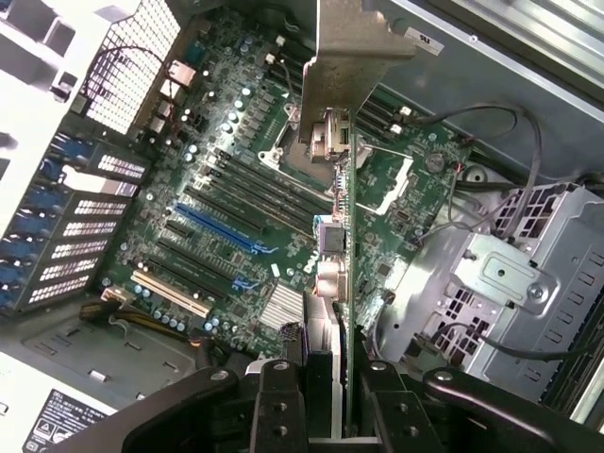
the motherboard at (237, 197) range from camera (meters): 0.386
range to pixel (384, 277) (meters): 0.392
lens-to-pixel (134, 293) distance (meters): 0.386
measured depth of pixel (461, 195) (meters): 0.406
